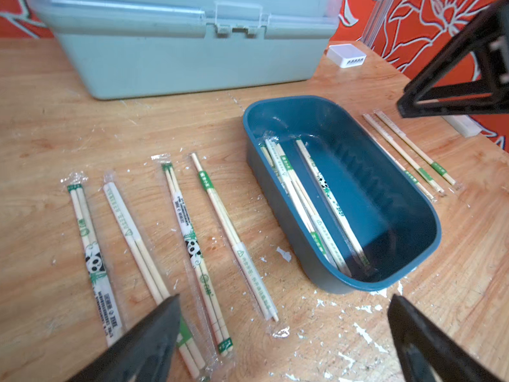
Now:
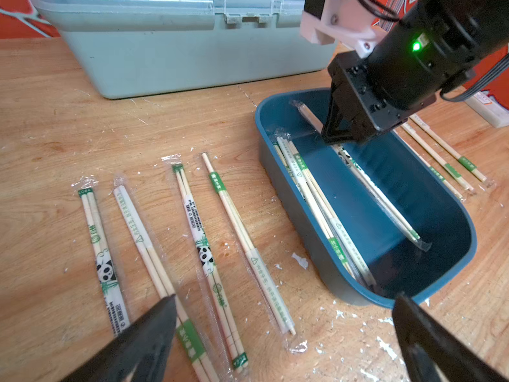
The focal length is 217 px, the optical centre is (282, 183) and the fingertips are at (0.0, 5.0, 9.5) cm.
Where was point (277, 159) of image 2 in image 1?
[263, 160]
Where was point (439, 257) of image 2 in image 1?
[409, 250]
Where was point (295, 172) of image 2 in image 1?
[281, 171]
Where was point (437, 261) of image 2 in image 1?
[407, 253]
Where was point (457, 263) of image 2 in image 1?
[422, 254]
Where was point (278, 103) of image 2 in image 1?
[265, 108]
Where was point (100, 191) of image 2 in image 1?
[89, 186]
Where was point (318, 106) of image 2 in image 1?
[303, 113]
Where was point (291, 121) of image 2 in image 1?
[278, 125]
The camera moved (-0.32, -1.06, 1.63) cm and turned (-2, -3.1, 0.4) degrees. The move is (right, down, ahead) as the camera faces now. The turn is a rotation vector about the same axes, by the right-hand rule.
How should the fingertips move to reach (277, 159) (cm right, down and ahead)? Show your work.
Same point in image 1: (263, 160)
Lens distortion: small
With the camera's turn undone = (263, 160) rotated by (2, 3.1, -0.4) degrees = (275, 152)
Parallax in y = 152 - 159 = -7 px, too small to triangulate
Estimated depth: about 21.2 cm
Right of the camera = (x - centre x) * depth / focal length = (277 - 282) * 21.2 / 217 = -0.5 cm
Down from the camera = (y - centre y) * depth / focal length = (159 - 183) * 21.2 / 217 = -2.3 cm
Offset = (right, down, depth) - fingertips = (-0.5, -2.3, 21.2) - (0.0, 5.0, 9.5) = (-0.5, -7.3, 11.7) cm
Between the fingers? no
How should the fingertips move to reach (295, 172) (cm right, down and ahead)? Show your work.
Same point in image 1: (281, 171)
Lens distortion: small
With the camera's turn undone = (281, 171) rotated by (2, 3.1, -0.4) degrees = (293, 163)
Parallax in y = 163 - 172 = -9 px, too small to triangulate
Estimated depth: about 27.3 cm
Right of the camera = (x - centre x) * depth / focal length = (295 - 282) * 27.3 / 217 = 1.6 cm
Down from the camera = (y - centre y) * depth / focal length = (172 - 183) * 27.3 / 217 = -1.4 cm
Offset = (right, down, depth) - fingertips = (1.6, -1.4, 27.3) - (0.0, 5.0, 9.5) = (1.6, -6.4, 17.8) cm
Between the fingers? no
